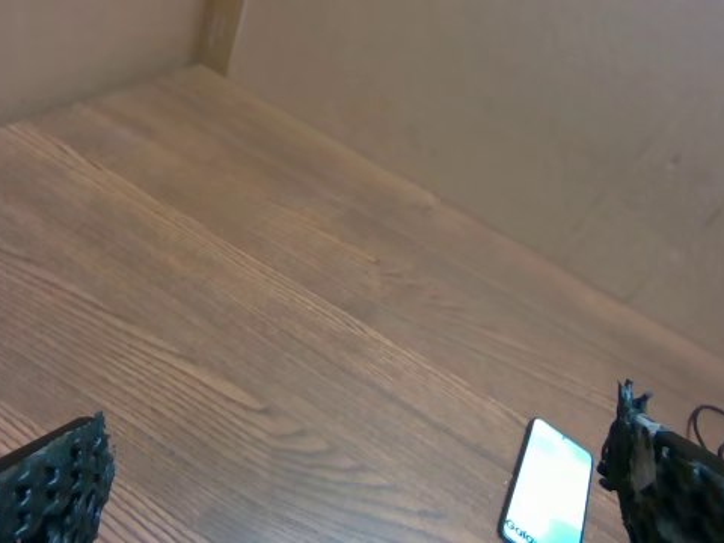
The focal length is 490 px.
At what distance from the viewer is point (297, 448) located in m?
0.427

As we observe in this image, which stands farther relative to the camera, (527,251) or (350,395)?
(527,251)

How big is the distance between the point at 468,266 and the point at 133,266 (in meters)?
0.463

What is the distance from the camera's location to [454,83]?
76.0cm

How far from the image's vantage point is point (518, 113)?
75.2cm

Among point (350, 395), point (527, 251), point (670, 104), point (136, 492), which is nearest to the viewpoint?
point (136, 492)

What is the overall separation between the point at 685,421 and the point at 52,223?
81.9 centimetres

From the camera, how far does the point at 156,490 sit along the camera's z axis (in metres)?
0.358

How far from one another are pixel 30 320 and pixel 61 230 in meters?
0.121

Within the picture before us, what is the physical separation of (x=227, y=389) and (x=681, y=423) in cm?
60.4

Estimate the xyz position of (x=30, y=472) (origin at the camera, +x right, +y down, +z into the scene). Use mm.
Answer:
(-46, 28, 66)

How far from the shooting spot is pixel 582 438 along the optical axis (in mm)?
573

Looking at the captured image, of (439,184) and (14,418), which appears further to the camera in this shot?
(439,184)

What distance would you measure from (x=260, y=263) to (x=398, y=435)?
0.816 feet

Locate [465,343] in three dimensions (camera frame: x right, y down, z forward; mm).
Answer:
(127, 89, 612)

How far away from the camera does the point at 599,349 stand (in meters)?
0.716

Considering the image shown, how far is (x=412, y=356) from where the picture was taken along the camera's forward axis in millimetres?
559

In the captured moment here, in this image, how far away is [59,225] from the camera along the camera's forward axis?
49.7cm

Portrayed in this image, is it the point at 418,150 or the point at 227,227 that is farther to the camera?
the point at 418,150

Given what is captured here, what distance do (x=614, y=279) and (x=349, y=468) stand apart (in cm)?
61.5

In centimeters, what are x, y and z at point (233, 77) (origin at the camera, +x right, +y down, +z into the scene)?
(-23.3, -35.0, 87.6)

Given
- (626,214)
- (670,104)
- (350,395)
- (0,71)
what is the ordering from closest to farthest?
(350,395) → (0,71) → (670,104) → (626,214)

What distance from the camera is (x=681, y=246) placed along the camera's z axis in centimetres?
77.4
